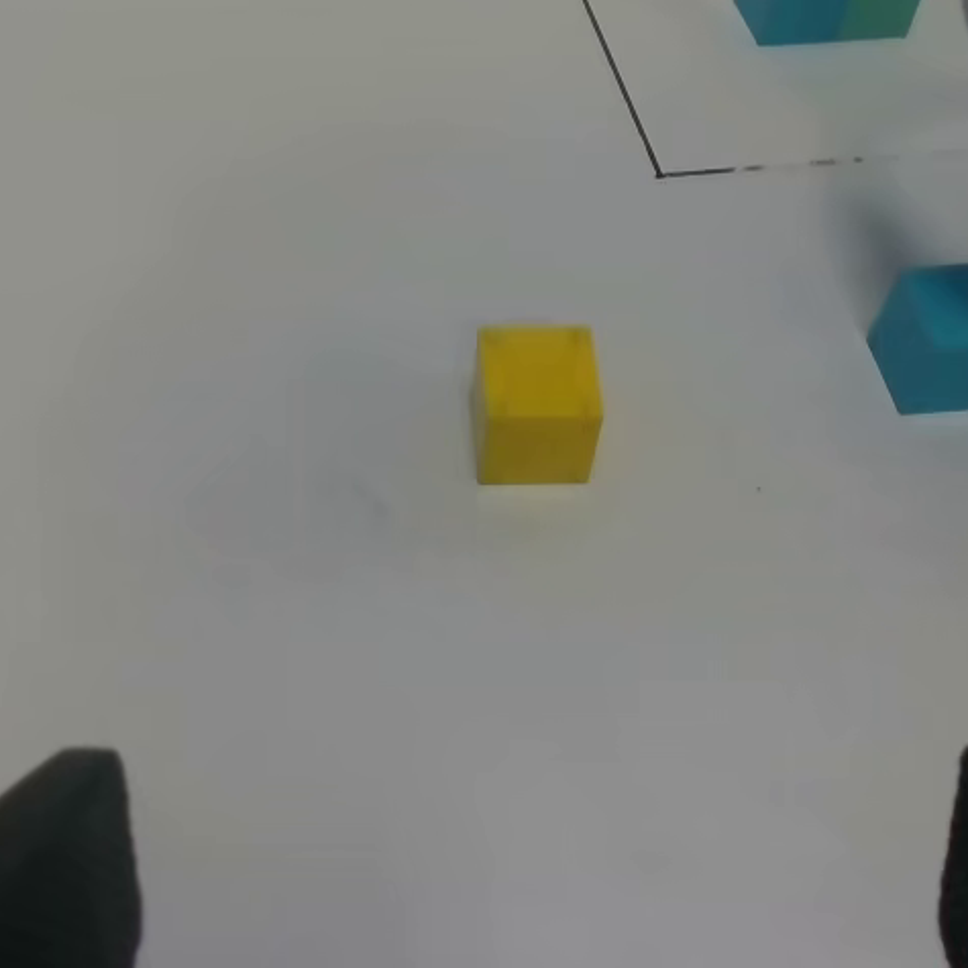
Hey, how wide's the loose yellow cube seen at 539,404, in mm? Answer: approx. 42 millimetres
